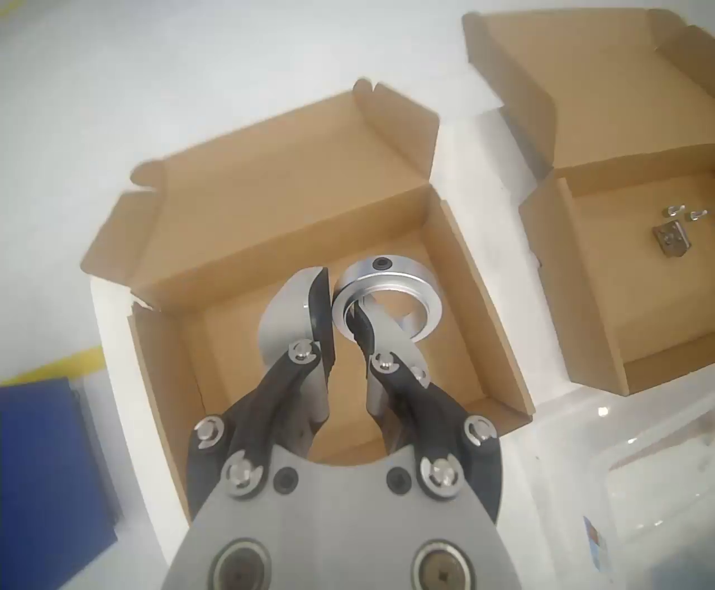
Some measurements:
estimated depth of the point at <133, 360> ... 30.6 centimetres
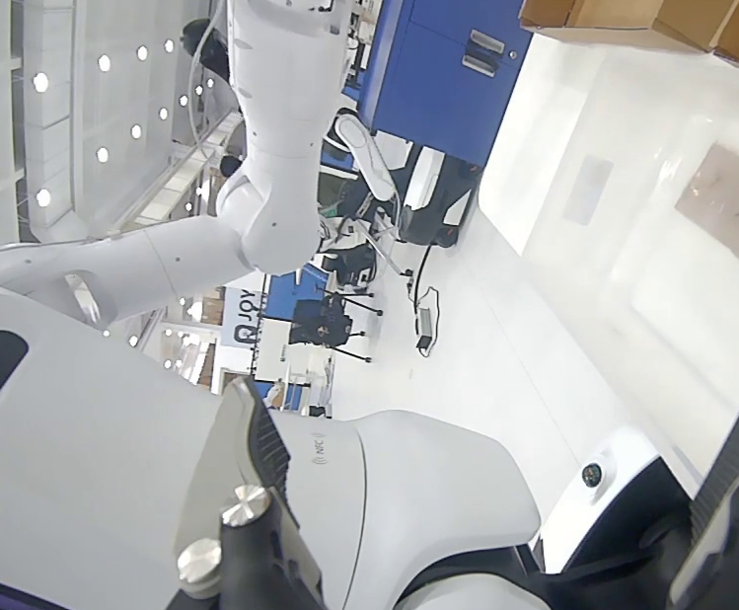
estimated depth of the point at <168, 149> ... 684.4 centimetres
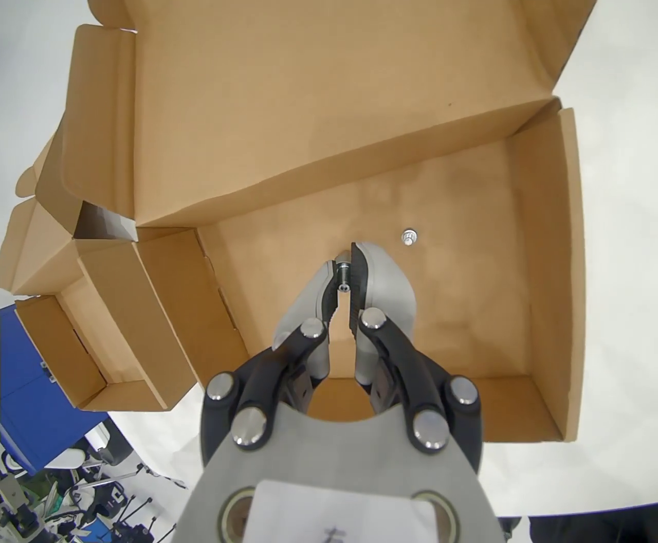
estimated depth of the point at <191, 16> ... 17.5 centimetres
